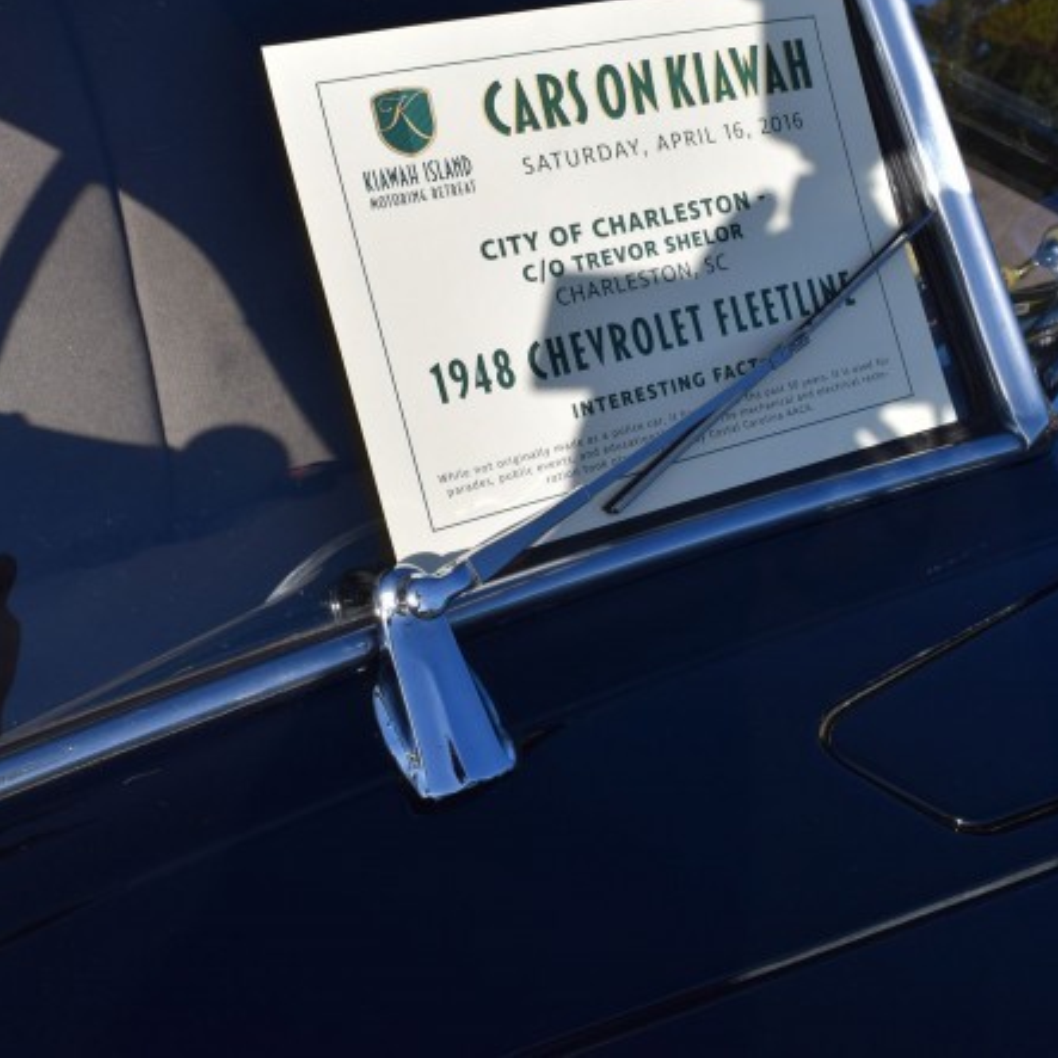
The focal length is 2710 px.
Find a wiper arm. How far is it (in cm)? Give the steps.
Position in the image: (421, 603)
Opposite edges: (383, 732), (927, 211)
Size in pixels = sqrt((927 - 383)**2 + (732 - 211)**2) = 753 px
Real size ~ 28.2 cm
Distance = focal length * real size / size in pixels = 2710 * 28.2 / 753 = 101.5 cm
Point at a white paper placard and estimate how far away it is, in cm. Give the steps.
Position in the image: (600, 247)
Opposite edges: (314, 247), (906, 256)
Size in pixels = sqrt((906 - 314)**2 + (256 - 247)**2) = 592 px
Real size ~ 24.8 cm
Distance = focal length * real size / size in pixels = 2710 * 24.8 / 592 = 113.5 cm
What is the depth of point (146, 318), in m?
1.120
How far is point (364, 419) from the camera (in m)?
1.082
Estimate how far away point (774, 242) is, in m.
1.174
